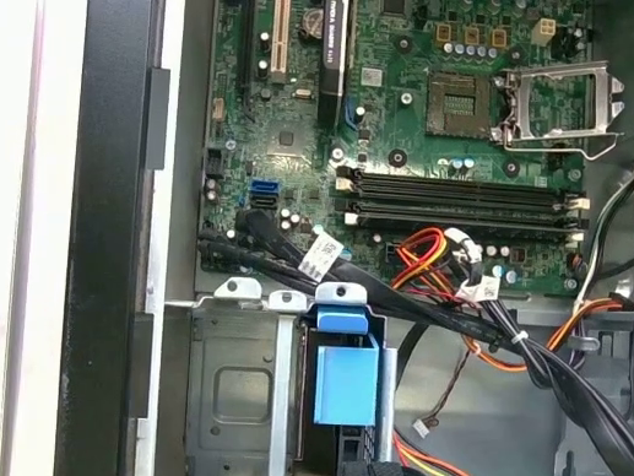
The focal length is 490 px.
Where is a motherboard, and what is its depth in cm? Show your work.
Location: (358, 111)
Edges: (208, 128), (563, 146)
Apparent size = √((563 − 208)² + (146 − 128)²) = 355 px
Actual size ≈ 22.6 cm
Depth = focal length × actual size ÷ apparent size = 490 × 22.6 ÷ 355 = 31.2 cm
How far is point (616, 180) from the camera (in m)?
0.331
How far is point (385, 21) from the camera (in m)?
0.313
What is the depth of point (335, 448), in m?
0.167
